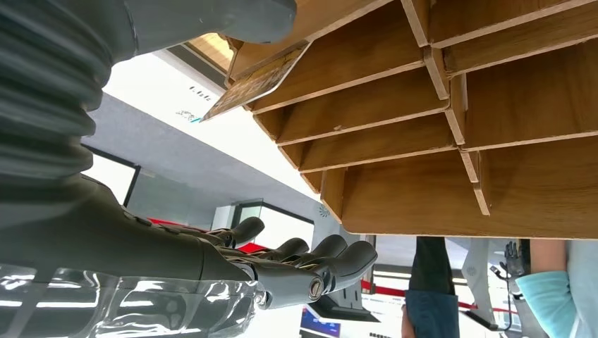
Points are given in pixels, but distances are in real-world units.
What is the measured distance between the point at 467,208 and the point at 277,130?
121mm

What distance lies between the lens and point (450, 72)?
0.124 metres

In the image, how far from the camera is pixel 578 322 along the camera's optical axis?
25.46 inches

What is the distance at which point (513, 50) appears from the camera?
0.112m

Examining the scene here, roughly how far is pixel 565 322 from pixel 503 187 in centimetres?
75.3

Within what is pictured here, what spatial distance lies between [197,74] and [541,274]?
862 mm

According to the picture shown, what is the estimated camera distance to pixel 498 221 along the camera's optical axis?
0.528ft

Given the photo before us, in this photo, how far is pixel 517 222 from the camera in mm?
156

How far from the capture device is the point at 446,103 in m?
0.127

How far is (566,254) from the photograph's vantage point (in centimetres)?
69.7

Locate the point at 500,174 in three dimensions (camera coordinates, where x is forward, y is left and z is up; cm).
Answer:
(17.0, -11.4, -0.1)

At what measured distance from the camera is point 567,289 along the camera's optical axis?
26.50 inches

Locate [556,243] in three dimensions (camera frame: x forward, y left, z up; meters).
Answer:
(0.711, -0.611, -0.168)

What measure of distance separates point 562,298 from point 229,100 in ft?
2.875

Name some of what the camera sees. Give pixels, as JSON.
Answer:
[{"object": "patterned card", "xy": [257, 81]}, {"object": "box", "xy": [423, 106]}]
